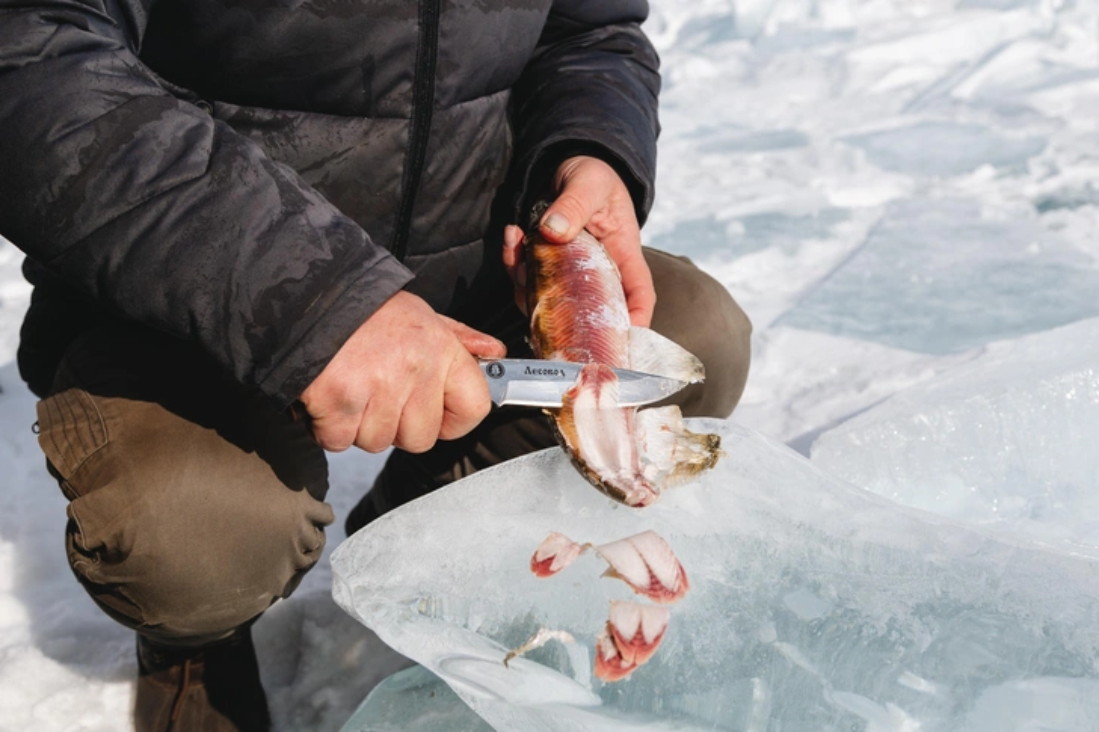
Operator: need distance the fish fillet piece at x=604, y=346 to the surface at x=68, y=18
Measure in mm. Tell me briefly.
Robot: Estimated: 394mm.
Operator: Is the fish fillet piece at x=604, y=346 nearer than 600mm to the camera or not?
Robot: no
Operator: Let me check the distance from the knife at x=562, y=381 to the surface at x=720, y=341. Measure in mm. Tell me briefly.
Robot: Estimated: 256mm.
